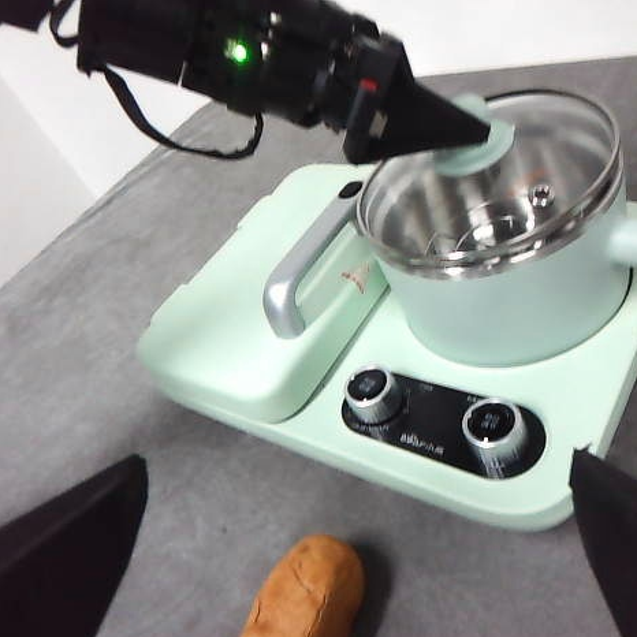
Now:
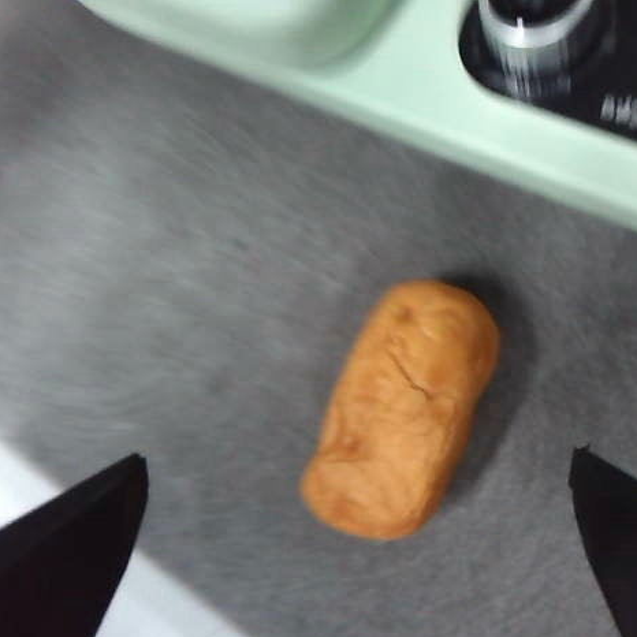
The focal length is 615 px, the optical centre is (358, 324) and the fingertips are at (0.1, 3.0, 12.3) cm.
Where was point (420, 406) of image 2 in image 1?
[304, 597]
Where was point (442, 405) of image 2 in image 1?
[316, 596]
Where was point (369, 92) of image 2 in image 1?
[303, 434]
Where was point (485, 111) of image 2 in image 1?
[355, 441]
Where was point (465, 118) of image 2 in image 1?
[343, 443]
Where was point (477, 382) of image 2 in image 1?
[341, 588]
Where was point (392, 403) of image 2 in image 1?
[289, 596]
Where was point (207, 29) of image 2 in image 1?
[226, 402]
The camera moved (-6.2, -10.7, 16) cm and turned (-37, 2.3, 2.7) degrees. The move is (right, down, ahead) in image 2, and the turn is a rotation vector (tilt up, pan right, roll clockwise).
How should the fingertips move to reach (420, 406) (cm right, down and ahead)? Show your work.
Same point in image 1: (304, 597)
Lens distortion: small
Without the rotation = (304, 597) rotated by (37, -2.3, -2.7) degrees = (285, 184)
Parallax in y = 184 − 406 = -222 px
Pixels from centre = 184 − 324 = -140 px
Depth = (focal length × move down − pixels from centre × move ahead) ÷ parallax = (615 × (-10.7) − (-140) × 16) ÷ (-222) = (-6580.5 − (-2240)) ÷ (-222) = -4340.5 ÷ (-222) = 19.6 cm
Right of the camera = (x − centre x) × depth ÷ focal length = (420 − 358) × 19.6 ÷ 615 = 2.0 cm
Down from the camera = (y − centre y) × depth ÷ focal length = (406 − 324) × 19.6 ÷ 615 = 2.6 cm
Offset = (right, down, depth) − fingertips = (2.0, 2.6, 19.6) − (0.1, 3.0, 12.3) = (1.9, -0.4, 7.3) cm
Is that point where the fingertips would close? no
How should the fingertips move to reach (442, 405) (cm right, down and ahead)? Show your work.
Same point in image 1: (316, 596)
Lens distortion: small
Without the rotation = (316, 596) rotated by (37, -2.3, -2.7) degrees = (296, 183)
Parallax in y = 183 − 405 = -222 px
Pixels from centre = 183 − 324 = -141 px
Depth = (focal length × move down − pixels from centre × move ahead) ÷ parallax = (615 × (-10.7) − (-141) × 16) ÷ (-222) = (-6580.5 − (-2256)) ÷ (-222) = -4324.5 ÷ (-222) = 19.5 cm
Right of the camera = (x − centre x) × depth ÷ focal length = (442 − 358) × 19.5 ÷ 615 = 2.7 cm
Down from the camera = (y − centre y) × depth ÷ focal length = (405 − 324) × 19.5 ÷ 615 = 2.6 cm
Offset = (right, down, depth) − fingertips = (2.7, 2.6, 19.5) − (0.1, 3.0, 12.3) = (2.6, -0.4, 7.2) cm
Is that point where the fingertips would close? no
